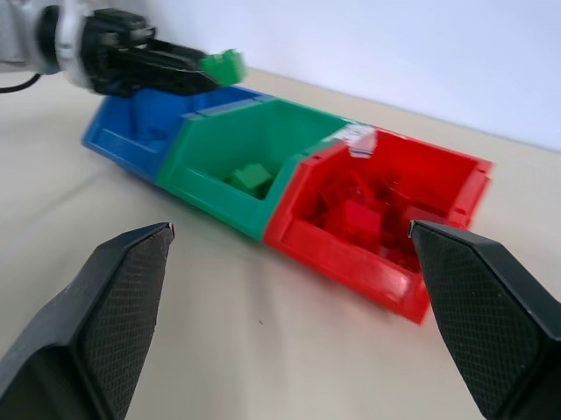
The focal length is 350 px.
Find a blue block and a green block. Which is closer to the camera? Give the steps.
Blue block: pixel (133, 131), depth ≈ 38.2 cm
Green block: pixel (224, 66), depth ≈ 26.8 cm
Compare the depths: 26.8 < 38.2
Closer to the camera: green block
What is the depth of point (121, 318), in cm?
6.8
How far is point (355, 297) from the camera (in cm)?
23.8
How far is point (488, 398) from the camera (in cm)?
6.7
